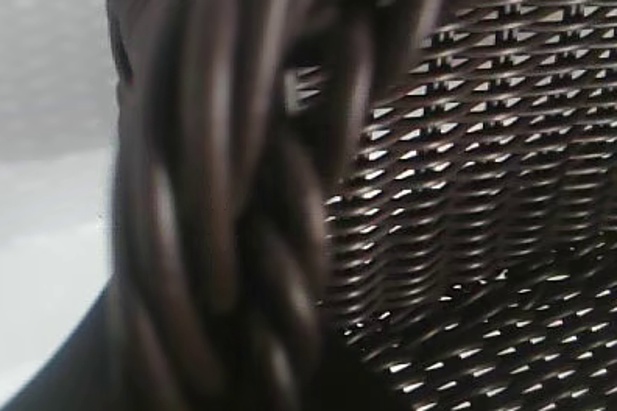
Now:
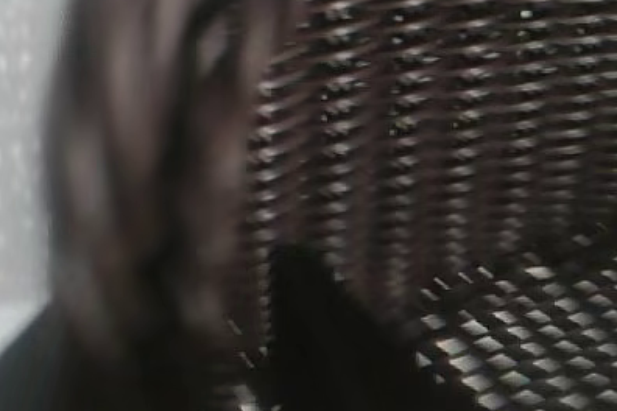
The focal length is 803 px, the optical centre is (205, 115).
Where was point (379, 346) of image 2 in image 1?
on the gripper
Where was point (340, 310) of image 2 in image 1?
on the gripper
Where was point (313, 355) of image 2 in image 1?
on the gripper
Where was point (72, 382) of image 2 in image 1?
on the gripper
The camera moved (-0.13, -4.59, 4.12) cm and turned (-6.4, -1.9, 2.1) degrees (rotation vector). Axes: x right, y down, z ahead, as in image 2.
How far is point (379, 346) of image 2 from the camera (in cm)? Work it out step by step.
In image 1: it moves with the camera, so can't triangulate
Depth ≈ 9.1 cm
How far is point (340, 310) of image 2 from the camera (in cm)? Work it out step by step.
In image 1: it moves with the camera, so can't triangulate
Depth ≈ 9.9 cm
